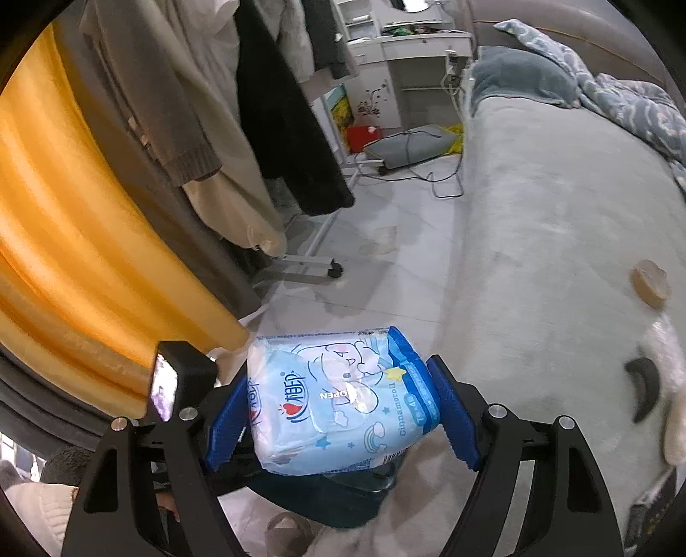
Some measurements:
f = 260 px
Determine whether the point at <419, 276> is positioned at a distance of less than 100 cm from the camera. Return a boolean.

true

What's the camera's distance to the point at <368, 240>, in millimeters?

919 mm

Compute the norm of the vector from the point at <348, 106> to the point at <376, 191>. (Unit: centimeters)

69.3 cm

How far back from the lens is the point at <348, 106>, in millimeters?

1296 mm

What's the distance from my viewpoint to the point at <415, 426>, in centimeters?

8.3 cm

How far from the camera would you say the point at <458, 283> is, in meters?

0.312 m

